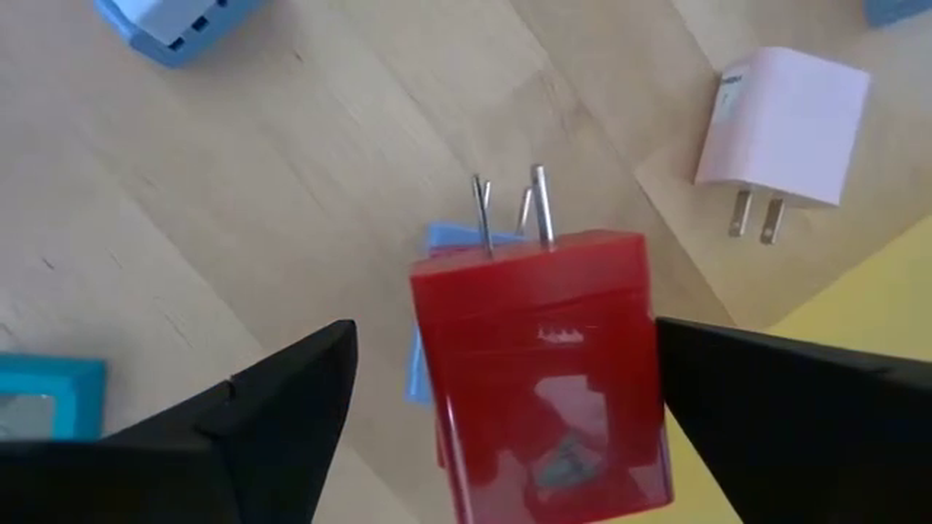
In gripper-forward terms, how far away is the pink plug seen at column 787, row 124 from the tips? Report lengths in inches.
2.3
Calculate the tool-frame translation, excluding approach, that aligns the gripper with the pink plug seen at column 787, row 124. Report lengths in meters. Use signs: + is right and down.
+0.090, -0.044
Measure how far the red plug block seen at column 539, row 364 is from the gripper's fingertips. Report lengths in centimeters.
2.1
